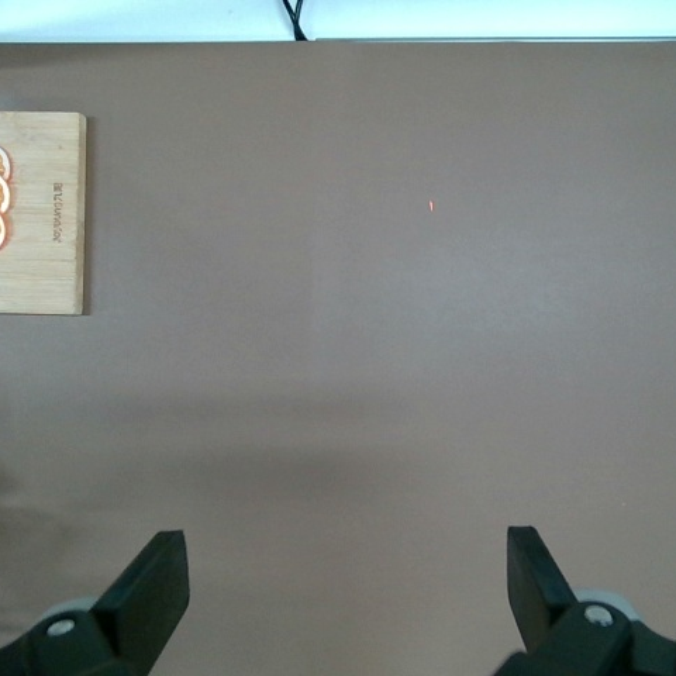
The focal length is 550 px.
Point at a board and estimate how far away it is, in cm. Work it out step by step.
Position in the image: (31, 275)
Endpoints: (5, 312), (8, 112)
Apparent span = √((8 - 5)² + (312 - 112)²) = 200 px
Actual span ≈ 23.5 cm
Depth = focal length · actual span / apparent span = 550 · 23.5 / 200 = 64.6 cm
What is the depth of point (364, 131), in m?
0.634
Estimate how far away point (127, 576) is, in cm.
12.4
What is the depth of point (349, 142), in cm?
63.5
